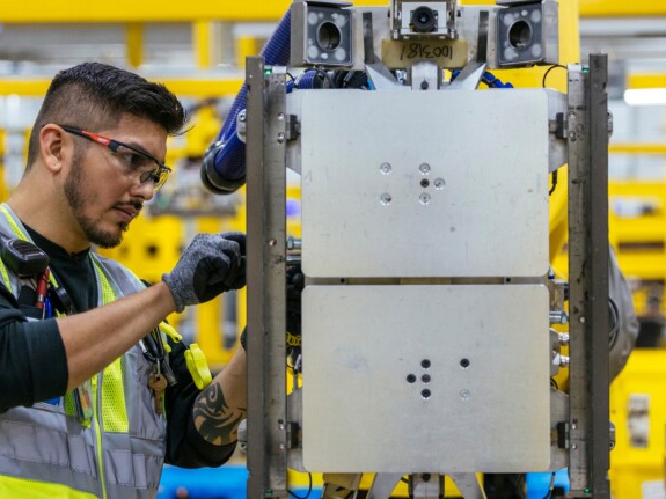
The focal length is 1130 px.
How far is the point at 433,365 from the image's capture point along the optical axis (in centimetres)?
199

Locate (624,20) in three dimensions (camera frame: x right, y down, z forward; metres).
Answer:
(3.64, -2.86, 14.17)

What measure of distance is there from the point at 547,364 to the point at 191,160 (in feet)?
21.0

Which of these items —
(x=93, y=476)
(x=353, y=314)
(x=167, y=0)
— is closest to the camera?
(x=353, y=314)

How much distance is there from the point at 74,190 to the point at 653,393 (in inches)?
124

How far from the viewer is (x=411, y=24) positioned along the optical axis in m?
2.08

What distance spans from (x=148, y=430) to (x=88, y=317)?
54 cm

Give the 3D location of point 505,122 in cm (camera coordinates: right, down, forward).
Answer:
(30, -22, 199)

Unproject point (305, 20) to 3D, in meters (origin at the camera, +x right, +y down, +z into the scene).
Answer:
(-0.05, -0.42, 2.08)

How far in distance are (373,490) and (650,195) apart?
12117 mm

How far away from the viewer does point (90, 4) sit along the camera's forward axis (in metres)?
5.54

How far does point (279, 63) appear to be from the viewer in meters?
2.81

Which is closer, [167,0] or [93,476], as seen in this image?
[93,476]

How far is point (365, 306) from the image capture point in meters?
1.99

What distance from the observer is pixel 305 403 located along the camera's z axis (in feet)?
6.56

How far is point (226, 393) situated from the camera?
2.55 metres

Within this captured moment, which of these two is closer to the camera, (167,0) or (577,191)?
(577,191)

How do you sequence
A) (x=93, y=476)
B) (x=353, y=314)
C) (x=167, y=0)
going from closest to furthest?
(x=353, y=314), (x=93, y=476), (x=167, y=0)

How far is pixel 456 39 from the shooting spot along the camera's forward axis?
211 centimetres

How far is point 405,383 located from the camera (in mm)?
1989

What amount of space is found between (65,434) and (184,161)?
6.13 metres

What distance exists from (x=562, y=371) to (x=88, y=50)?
614 inches
